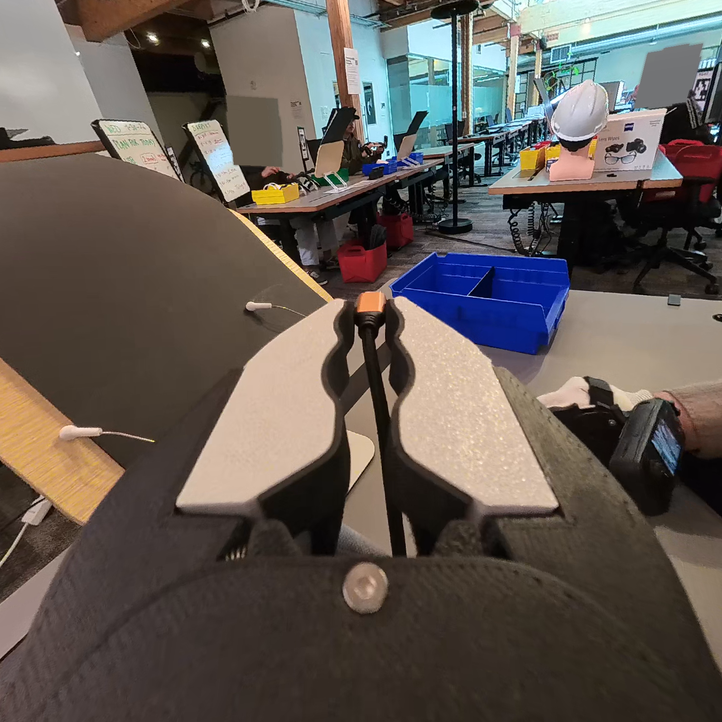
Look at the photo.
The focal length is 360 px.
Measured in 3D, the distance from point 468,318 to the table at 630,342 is 27 centimetres.
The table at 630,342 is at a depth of 61 centimetres.
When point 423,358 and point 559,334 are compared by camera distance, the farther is point 559,334.
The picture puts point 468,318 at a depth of 65 centimetres.
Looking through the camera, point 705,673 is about 5 centimetres away.
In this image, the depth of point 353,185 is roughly 282 centimetres.
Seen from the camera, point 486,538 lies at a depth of 6 centimetres.
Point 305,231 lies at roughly 287 centimetres from the camera.
